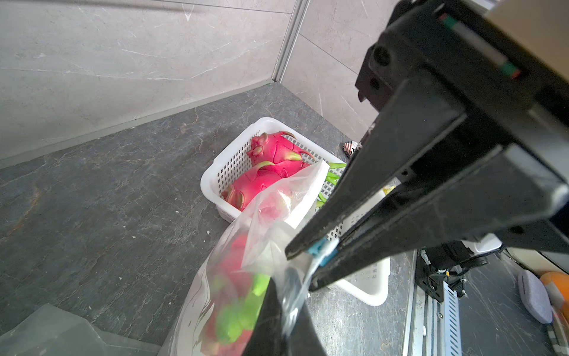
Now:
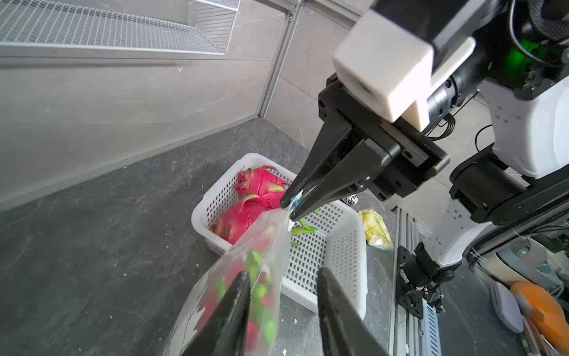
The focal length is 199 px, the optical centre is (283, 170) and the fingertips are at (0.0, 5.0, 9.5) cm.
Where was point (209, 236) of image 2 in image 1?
[220, 203]
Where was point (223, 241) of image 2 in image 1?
[234, 209]
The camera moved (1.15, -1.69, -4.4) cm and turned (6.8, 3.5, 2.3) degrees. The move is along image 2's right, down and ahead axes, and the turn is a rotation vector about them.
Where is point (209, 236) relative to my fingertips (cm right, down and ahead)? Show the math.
In image 1: (220, 203)
Lens distortion: small
With the camera's turn undone = (220, 203) rotated by (-6.8, -3.5, -2.3) degrees = (206, 232)
Parallax in y = 232 − 236 = -4 px, too small to triangulate
Depth by eye ≈ 32.9 cm
Right of the camera ≈ -12.3 cm
Down from the camera ≈ 10.3 cm
From the fingertips = (right, down, depth) − fingertips = (-12.3, 10.3, 32.9) − (0.0, 5.0, 9.5) = (-12.3, 5.3, 23.4) cm
Would the fingertips close on that exact spot? no
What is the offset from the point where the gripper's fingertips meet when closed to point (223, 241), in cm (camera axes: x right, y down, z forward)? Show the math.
In image 1: (234, 209)
Lens distortion: small
With the camera's turn undone = (234, 209) rotated by (-6.8, -3.5, -2.3) degrees = (221, 237)
Parallax in y = 237 − 241 = -4 px, too small to triangulate
Depth by eye ≈ 33.3 cm
Right of the camera ≈ -10.1 cm
Down from the camera ≈ 11.2 cm
From the fingertips = (right, down, depth) − fingertips = (-10.1, 11.2, 33.3) − (0.0, 5.0, 9.5) = (-10.1, 6.2, 23.8) cm
Would the fingertips close on that exact spot? no
